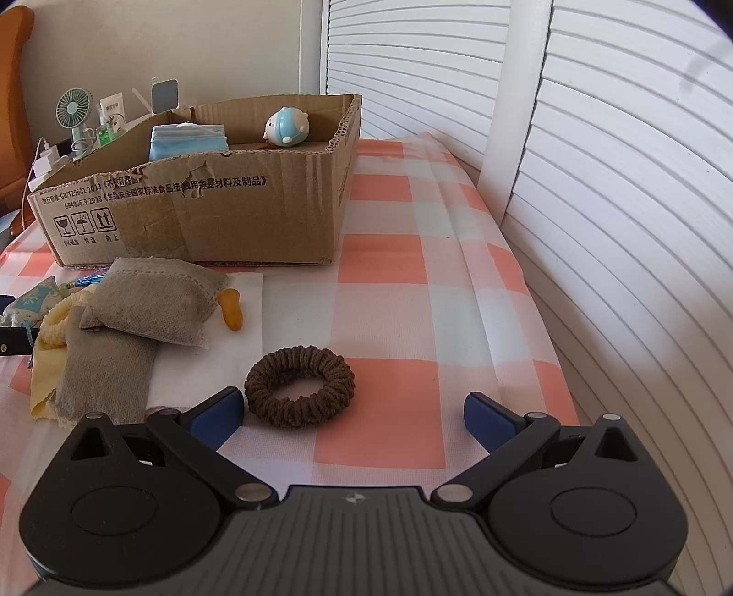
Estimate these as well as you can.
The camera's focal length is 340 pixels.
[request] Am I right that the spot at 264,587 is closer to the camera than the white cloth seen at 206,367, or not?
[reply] Yes
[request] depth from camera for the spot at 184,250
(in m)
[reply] Around 0.204 m
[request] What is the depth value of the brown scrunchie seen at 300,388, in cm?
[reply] Around 15.4 cm
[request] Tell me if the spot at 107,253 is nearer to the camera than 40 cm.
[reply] Yes
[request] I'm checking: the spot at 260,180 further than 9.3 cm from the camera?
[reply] Yes
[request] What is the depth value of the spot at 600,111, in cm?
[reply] Around 17.6 cm
